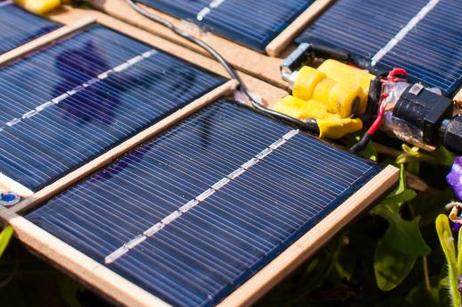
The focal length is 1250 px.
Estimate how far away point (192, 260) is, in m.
0.297
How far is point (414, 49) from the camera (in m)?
0.360
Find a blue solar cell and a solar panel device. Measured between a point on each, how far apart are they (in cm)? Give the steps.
Blue solar cell: at (205, 203), depth ~ 31.5 cm
Solar panel device: at (187, 76), depth ~ 35.8 cm
Offset across the image ~ 3.1 cm
Depth offset = 35.8 - 31.5 = 4.3 cm
Total distance = sqrt(offset across the image**2 + depth offset**2) = sqrt(3.1**2 + 4.3**2) = 5.3 cm
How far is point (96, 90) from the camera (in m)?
0.352
